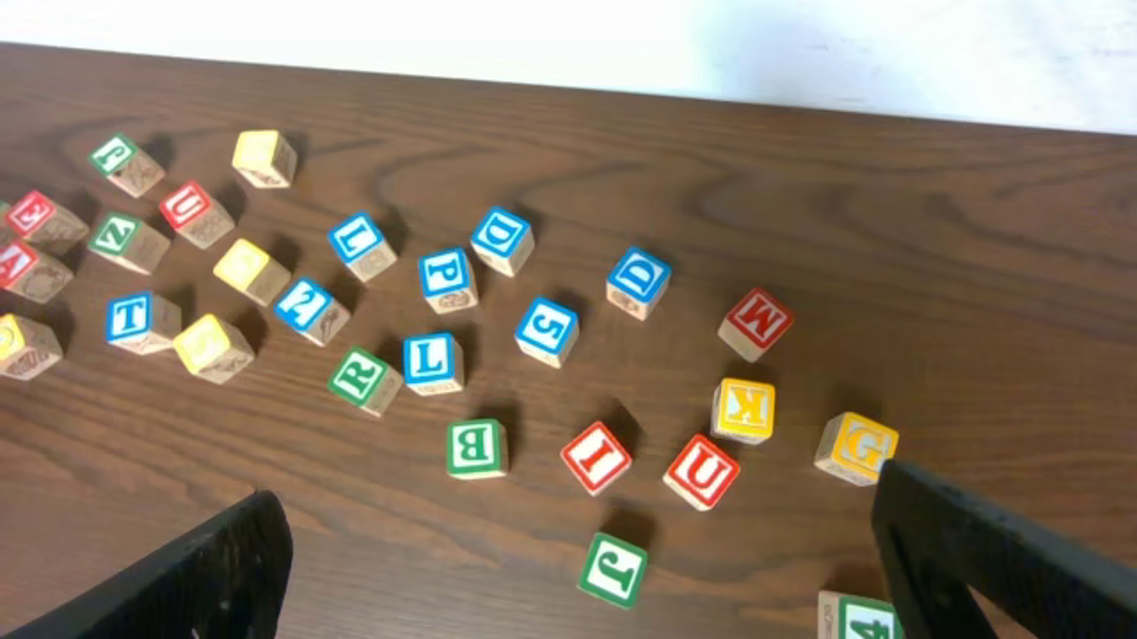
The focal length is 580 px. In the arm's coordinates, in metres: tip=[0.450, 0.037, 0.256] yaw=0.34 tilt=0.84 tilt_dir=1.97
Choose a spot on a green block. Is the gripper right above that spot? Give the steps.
Green block: at (617, 560)
Going straight down, the gripper lands at: (592, 555)
Gap right in the image ≈ 0.013 m
Gap up in the image ≈ -0.002 m
Image right, in the arm's axes = (cos(yaw), sin(yaw)) = (cos(0.34), sin(0.34)) = (0.943, 0.333)
Image up, in the arm's axes = (-sin(yaw), cos(yaw)) = (-0.333, 0.943)
Move = gap right * image right + gap up * image up = 0.013 * (0.943, 0.333) + (-0.002) * (-0.333, 0.943) = (0.013, 0.002) m
New position = tip + move = (0.450, 0.037) + (0.013, 0.002) = (0.463, 0.039) m
Distance to move = sqrt(0.013^2 + 0.002^2) = 0.013 m
Lined up (within 0.02 m)? 0.013 < 0.02, so yes
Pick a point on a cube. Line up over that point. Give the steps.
Cube: at (636, 277)
Going straight down, the gripper lands at: (592, 555)
Gap right in the image ≈ 0.030 m
Gap up in the image ≈ 0.160 m
Image right, in the arm's axes = (cos(yaw), sin(yaw)) = (cos(0.34), sin(0.34)) = (0.943, 0.333)
Image up, in the arm's axes = (-sin(yaw), cos(yaw)) = (-0.333, 0.943)
Move = gap right * image right + gap up * image up = 0.030 * (0.943, 0.333) + 0.160 * (-0.333, 0.943) = (-0.025, 0.161) m
New position = tip + move = (0.450, 0.037) + (-0.025, 0.161) = (0.425, 0.198) m
Distance to move = sqrt((-0.025)^2 + 0.161^2) = 0.163 m
Lined up before the move (within 0.02 m)? 0.163 >= 0.02, so no
